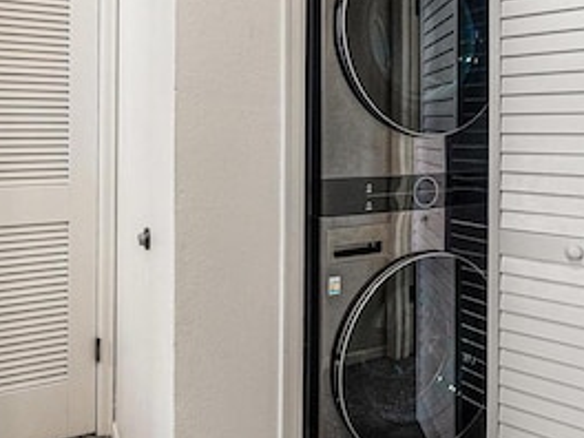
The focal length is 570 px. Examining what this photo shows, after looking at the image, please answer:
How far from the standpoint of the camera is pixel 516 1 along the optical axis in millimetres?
1449

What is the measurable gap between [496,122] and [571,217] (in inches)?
12.6

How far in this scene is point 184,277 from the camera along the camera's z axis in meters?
1.16

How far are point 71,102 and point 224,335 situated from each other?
127 cm

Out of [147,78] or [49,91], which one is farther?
[49,91]

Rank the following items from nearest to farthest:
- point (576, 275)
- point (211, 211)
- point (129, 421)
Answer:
1. point (211, 211)
2. point (576, 275)
3. point (129, 421)

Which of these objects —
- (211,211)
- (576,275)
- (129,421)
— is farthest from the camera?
(129,421)

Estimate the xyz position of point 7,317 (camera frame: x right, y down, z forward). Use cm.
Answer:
(-98, 33, 208)

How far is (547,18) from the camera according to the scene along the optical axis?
55.0 inches

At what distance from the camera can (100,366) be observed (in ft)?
7.32

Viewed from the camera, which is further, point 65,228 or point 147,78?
point 65,228

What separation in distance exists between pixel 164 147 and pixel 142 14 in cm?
54

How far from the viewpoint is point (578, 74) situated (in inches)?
53.7

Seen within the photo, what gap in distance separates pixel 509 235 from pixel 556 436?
0.52 m

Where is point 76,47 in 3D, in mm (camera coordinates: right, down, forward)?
(-772, -626, 2037)

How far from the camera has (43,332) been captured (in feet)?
7.01

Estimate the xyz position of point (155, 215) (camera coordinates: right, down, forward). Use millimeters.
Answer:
(-309, -16, 1331)

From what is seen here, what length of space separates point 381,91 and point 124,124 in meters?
0.95

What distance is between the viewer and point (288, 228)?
4.06ft

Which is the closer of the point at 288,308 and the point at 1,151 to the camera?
the point at 288,308

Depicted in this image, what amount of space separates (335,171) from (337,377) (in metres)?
0.50

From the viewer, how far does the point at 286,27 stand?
1.19 meters

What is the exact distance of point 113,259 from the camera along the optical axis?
217cm
